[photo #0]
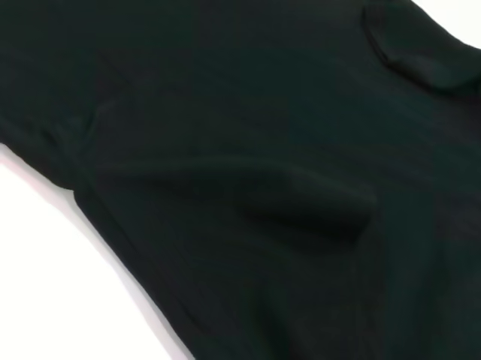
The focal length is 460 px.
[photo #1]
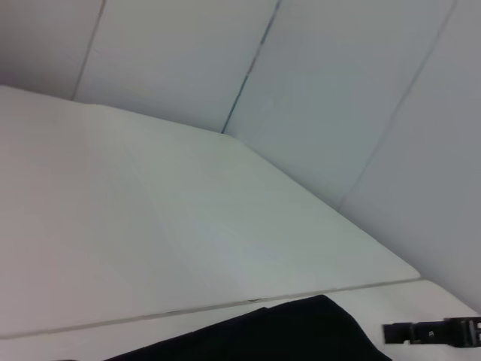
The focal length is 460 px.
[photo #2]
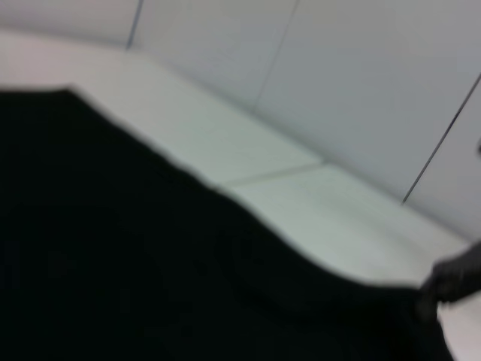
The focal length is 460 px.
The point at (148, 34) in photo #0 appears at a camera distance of 15.0 in.
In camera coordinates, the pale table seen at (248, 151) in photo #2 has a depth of 33.7 in.
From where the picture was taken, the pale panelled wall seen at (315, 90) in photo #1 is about 40.3 in away.
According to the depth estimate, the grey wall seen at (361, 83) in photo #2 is 35.3 in from the camera.
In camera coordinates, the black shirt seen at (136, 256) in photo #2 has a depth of 16.6 in.
